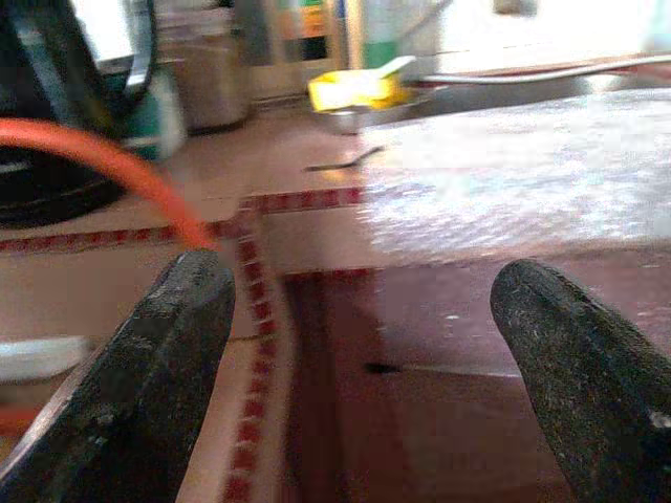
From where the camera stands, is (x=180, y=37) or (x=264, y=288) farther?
(x=180, y=37)

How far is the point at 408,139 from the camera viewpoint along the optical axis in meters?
0.412

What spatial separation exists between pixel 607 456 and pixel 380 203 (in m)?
0.278

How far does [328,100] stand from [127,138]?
0.218 m

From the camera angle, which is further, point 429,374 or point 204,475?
point 429,374

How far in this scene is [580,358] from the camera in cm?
7.1

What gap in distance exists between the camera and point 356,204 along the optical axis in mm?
345

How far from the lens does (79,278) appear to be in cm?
33.6

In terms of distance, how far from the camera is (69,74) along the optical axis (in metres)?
0.342

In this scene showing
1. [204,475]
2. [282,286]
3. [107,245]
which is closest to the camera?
[204,475]

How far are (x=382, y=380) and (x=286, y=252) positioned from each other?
0.795 feet

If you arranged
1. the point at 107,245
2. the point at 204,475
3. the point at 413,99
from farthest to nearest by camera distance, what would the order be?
the point at 413,99
the point at 107,245
the point at 204,475

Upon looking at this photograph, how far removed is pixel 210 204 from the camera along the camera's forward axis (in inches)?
14.06

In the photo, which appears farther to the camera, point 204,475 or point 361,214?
point 361,214

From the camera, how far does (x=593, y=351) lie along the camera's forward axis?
0.068 metres

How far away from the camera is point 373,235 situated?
1.127 feet

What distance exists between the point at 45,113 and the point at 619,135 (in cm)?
47.5

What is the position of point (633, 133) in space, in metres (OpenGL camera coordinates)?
(0.254, 0.101, -0.361)

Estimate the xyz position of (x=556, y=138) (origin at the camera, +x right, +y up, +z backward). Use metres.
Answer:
(0.192, 0.099, -0.371)

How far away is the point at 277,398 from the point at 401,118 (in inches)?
12.59

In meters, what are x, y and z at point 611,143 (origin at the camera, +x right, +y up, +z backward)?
(0.229, 0.090, -0.352)

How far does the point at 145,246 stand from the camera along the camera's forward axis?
1.045ft

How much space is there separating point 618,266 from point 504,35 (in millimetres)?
606
